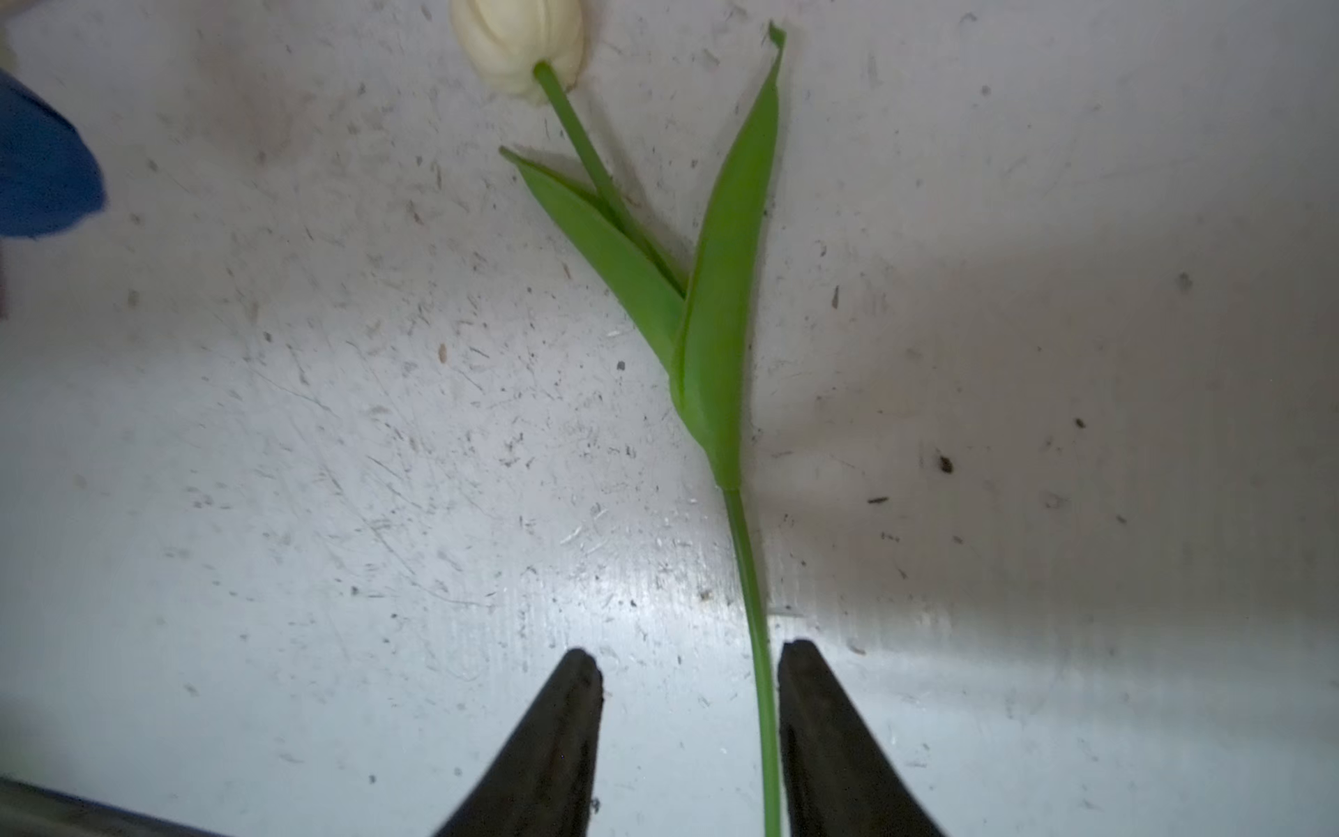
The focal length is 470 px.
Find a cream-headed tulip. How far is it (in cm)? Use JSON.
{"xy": [509, 33], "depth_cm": 13.6}
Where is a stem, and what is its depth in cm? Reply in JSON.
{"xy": [546, 77], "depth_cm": 13.9}
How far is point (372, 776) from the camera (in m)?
0.181
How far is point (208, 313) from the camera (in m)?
0.192
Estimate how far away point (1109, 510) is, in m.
0.116
